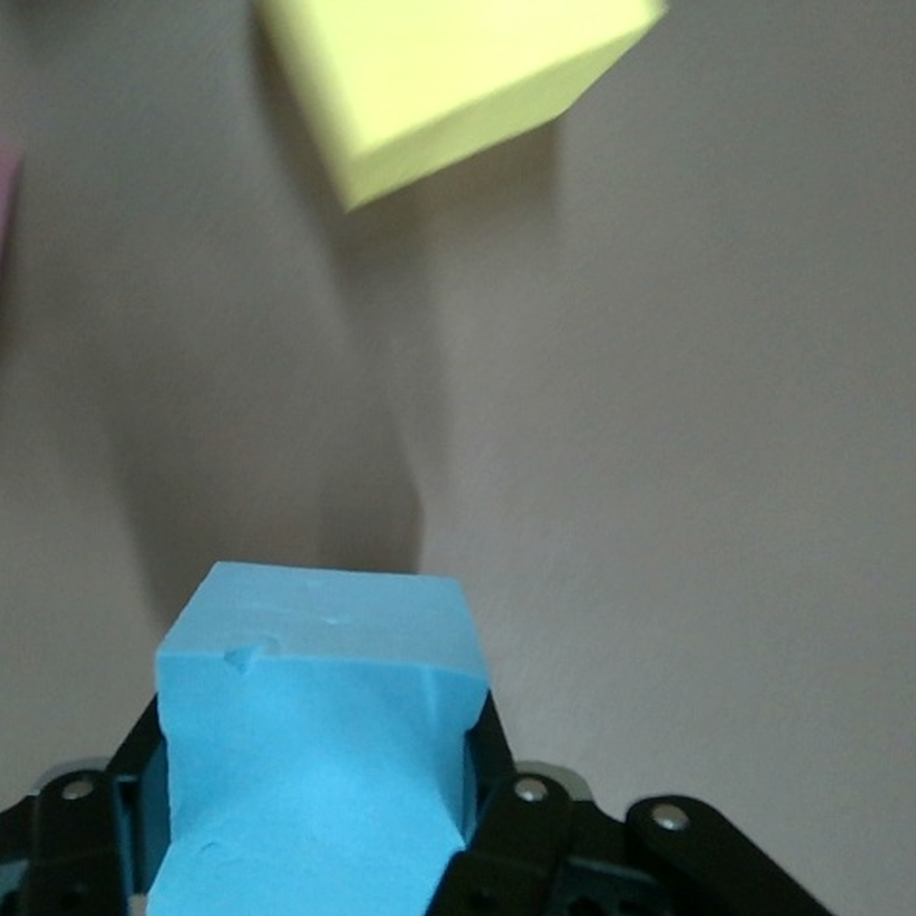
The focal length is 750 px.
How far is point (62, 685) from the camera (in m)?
0.212
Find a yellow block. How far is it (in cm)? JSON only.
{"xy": [409, 85], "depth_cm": 13.3}
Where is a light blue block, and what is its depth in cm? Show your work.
Location: (322, 694)
Endpoints: (168, 740), (465, 752)
Size in pixels = sqrt((465 - 168)**2 + (752 - 740)**2) = 297 px
Actual size ~ 5.2 cm
Distance from the camera = focal length * actual size / size in pixels = 750 * 5.2 / 297 = 13.1 cm
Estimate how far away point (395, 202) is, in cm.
19.4
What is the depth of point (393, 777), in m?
0.131
